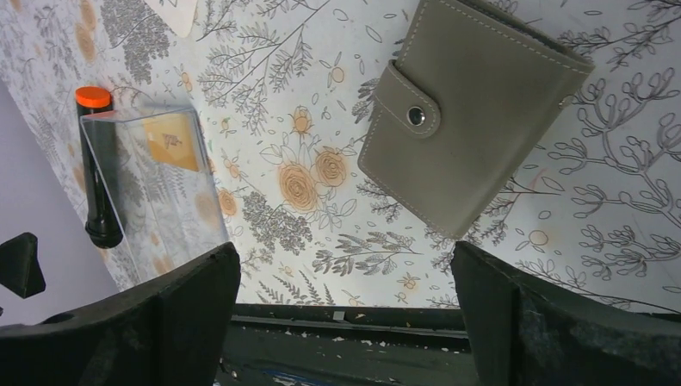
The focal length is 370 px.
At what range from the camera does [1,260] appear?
384mm

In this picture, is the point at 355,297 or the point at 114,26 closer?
the point at 355,297

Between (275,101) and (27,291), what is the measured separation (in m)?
0.34

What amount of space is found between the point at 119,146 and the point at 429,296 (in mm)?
423

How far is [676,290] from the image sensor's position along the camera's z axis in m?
0.16

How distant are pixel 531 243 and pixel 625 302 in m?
0.05

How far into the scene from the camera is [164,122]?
1.171ft

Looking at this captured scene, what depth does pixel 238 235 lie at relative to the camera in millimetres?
376

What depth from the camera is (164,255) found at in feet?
1.70

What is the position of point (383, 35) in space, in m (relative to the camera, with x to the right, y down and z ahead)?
(0.024, -0.086, 0.204)

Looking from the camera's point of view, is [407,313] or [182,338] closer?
[182,338]

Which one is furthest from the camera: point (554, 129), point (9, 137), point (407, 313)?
point (9, 137)

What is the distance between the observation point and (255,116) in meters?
0.29

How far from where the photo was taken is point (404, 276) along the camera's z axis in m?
0.26

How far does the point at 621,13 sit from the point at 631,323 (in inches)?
5.24

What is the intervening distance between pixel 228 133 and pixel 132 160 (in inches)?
8.47

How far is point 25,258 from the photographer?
1.231 feet

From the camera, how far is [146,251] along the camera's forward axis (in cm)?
55.4

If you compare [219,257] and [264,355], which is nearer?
[219,257]

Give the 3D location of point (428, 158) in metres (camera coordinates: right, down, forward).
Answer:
(0.046, -0.018, 0.194)

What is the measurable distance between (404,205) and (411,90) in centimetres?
6.6

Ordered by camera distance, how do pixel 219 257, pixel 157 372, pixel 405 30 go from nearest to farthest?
1. pixel 157 372
2. pixel 219 257
3. pixel 405 30

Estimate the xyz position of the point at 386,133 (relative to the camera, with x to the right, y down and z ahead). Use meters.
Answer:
(0.025, -0.032, 0.206)
